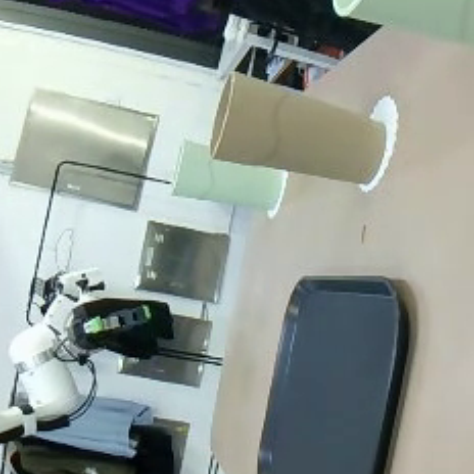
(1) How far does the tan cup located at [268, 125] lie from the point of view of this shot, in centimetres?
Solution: It's about 65.1 cm away.
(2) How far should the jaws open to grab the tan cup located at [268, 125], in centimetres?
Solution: It's about 6.9 cm across.
